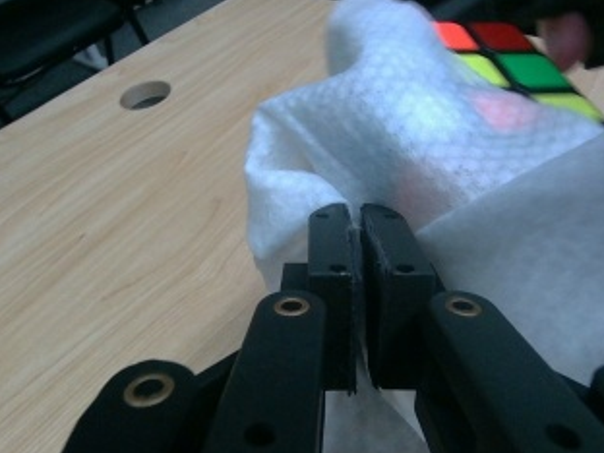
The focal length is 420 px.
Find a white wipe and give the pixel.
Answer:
(570, 256)

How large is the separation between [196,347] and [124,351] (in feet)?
0.131

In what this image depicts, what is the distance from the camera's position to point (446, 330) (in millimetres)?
65

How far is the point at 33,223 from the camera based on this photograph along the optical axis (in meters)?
0.303

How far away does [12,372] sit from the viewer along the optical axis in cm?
22.8

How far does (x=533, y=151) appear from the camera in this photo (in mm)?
105

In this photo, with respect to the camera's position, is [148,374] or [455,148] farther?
[455,148]

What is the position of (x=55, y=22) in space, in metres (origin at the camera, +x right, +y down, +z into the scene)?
(-0.588, -0.487, 1.004)

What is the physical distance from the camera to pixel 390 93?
0.111m

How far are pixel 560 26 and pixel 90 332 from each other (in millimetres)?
258

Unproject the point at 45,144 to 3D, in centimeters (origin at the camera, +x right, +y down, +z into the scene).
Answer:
(-22.3, -7.2, 36.8)

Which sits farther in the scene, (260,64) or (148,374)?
(260,64)

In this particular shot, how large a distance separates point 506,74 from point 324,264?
7.3cm

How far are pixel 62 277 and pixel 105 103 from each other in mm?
204

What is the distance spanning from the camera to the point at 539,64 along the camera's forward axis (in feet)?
0.359

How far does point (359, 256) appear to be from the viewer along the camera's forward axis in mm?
99

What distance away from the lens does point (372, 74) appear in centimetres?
10.9

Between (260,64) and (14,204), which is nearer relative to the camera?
(14,204)
